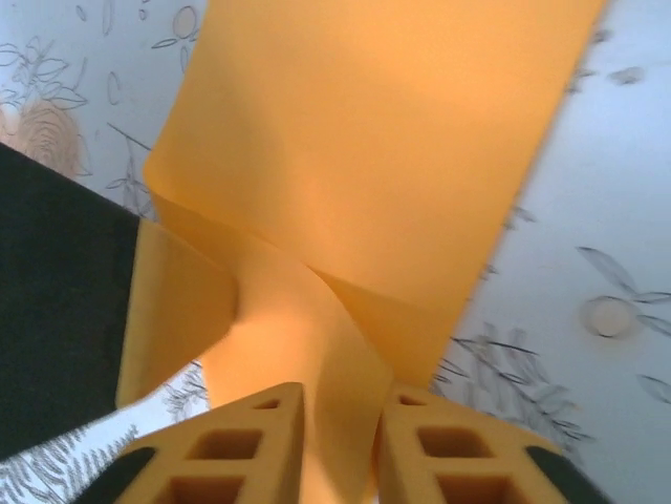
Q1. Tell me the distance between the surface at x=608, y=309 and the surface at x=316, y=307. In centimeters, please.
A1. 6.1 cm

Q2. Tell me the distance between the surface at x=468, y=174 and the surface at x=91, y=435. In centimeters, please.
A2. 14.4 cm

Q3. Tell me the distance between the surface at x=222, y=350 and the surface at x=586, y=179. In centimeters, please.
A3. 9.5 cm

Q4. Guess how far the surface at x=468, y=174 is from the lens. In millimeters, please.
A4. 88 mm

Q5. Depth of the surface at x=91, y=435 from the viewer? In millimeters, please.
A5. 138 mm

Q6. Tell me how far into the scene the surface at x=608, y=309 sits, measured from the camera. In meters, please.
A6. 0.078 m

